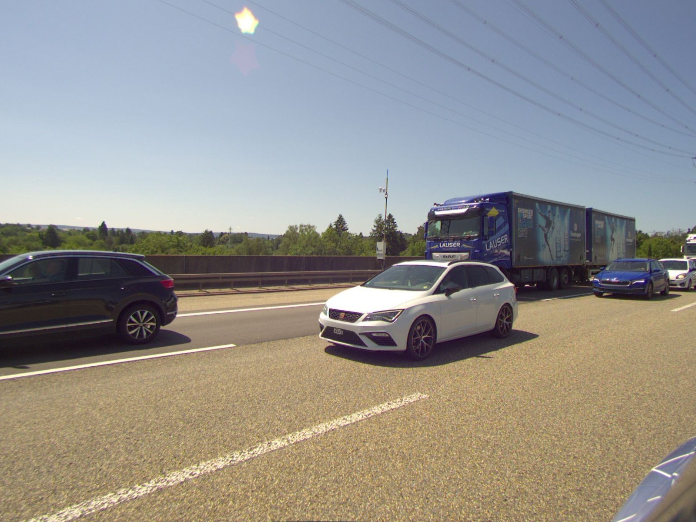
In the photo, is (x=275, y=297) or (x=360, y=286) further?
(x=275, y=297)

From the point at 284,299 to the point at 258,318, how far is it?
14.8 feet

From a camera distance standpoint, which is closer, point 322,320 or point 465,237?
point 322,320

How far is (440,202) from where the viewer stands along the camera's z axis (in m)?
17.3

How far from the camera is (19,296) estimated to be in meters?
5.86

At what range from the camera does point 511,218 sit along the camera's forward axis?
56.2ft

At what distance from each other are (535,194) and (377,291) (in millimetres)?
13689

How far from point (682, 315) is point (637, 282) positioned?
489cm

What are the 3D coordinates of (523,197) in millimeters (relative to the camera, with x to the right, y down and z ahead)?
(6966, -2445, 17731)

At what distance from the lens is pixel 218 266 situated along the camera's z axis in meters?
17.4

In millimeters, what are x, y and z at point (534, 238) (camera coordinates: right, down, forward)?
(7650, -891, 18311)

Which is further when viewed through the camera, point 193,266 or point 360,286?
point 193,266

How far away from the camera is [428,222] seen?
57.9 ft

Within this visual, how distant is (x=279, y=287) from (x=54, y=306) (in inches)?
476

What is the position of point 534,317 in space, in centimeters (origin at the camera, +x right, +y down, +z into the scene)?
(450, 132, 1080)

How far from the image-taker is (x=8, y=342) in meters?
5.73

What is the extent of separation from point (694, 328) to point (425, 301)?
683cm

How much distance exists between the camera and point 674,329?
30.8ft

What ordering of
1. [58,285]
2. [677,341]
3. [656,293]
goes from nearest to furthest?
1. [58,285]
2. [677,341]
3. [656,293]

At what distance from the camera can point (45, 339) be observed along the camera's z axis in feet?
20.2

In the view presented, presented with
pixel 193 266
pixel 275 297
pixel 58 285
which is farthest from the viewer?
pixel 193 266

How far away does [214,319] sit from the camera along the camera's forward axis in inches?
386

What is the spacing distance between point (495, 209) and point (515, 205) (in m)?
1.31
